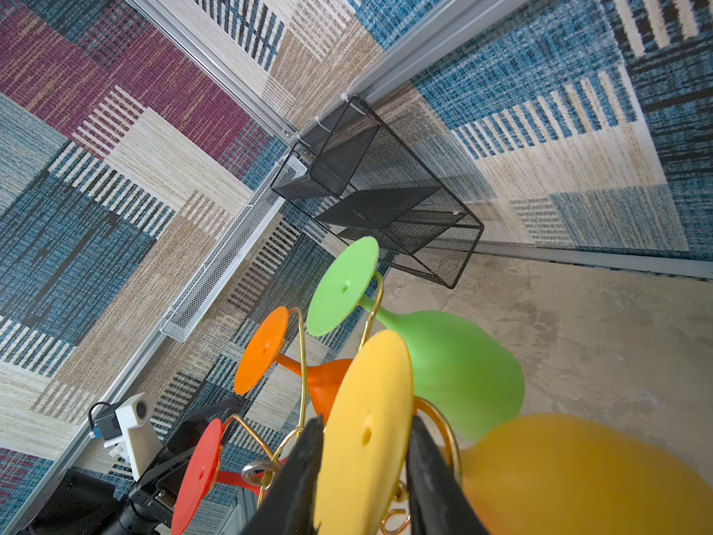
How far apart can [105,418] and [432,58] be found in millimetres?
516

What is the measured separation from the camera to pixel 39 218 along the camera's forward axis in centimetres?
59.1

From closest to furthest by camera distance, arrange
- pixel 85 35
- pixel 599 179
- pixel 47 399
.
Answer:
pixel 599 179, pixel 85 35, pixel 47 399

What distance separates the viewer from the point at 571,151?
0.351 m

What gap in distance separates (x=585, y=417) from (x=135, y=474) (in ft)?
1.754

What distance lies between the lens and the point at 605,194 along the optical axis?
369mm

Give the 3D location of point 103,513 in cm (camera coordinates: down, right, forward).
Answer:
(27.0, -29.7, 36.4)

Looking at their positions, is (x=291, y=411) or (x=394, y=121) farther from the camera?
(x=291, y=411)

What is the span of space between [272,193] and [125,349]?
455 mm

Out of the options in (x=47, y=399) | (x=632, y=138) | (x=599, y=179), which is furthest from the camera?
(x=47, y=399)

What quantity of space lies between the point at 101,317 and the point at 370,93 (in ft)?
2.269

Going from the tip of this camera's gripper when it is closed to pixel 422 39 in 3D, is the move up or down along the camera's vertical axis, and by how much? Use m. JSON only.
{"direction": "up", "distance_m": 0.239}

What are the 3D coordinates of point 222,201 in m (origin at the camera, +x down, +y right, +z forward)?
(-0.149, -0.321, 0.728)

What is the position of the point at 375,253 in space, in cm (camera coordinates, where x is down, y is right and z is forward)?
(-0.8, 1.3, 19.6)

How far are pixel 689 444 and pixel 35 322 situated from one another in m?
1.001

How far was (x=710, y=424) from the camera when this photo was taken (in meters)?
0.273

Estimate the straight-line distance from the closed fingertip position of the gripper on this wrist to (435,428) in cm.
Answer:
17.9

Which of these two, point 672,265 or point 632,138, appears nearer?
point 632,138

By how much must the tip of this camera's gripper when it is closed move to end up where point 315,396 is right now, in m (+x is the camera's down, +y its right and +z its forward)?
(0.064, -0.040, 0.192)

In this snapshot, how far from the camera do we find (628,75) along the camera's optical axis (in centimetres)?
25.6

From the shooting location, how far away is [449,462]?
9.5cm

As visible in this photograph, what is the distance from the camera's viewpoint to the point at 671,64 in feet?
0.766

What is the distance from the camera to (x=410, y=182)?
629mm

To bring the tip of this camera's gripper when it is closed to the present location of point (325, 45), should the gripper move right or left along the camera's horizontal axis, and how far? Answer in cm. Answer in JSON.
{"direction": "left", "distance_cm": 4.6}

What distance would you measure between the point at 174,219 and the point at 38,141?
24.7 centimetres

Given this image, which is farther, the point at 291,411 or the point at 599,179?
the point at 291,411

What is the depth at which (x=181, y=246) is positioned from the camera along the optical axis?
2.305ft
